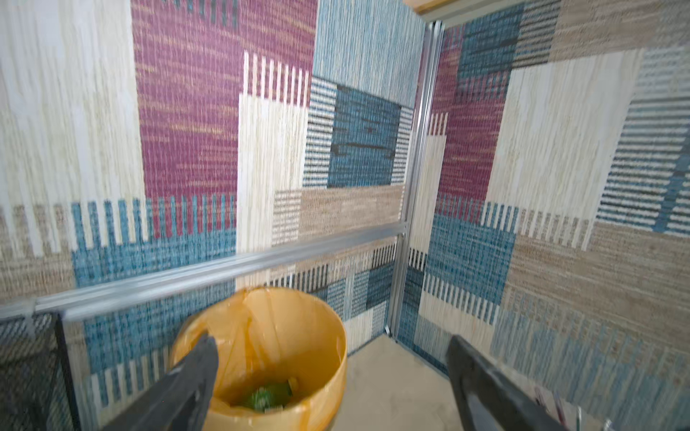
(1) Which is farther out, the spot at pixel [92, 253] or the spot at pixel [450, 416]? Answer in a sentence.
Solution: Of the spot at pixel [92, 253] and the spot at pixel [450, 416], the one sitting further away is the spot at pixel [450, 416].
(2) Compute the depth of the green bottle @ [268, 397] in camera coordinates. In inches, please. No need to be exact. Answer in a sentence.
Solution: The distance between the lens and the green bottle @ [268, 397] is 19 inches.
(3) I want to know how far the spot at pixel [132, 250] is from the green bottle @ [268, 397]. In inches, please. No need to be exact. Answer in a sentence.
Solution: The distance from the spot at pixel [132, 250] to the green bottle @ [268, 397] is 14 inches.
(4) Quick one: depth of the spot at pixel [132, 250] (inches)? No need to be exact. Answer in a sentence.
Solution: Looking through the camera, the spot at pixel [132, 250] is about 14 inches away.
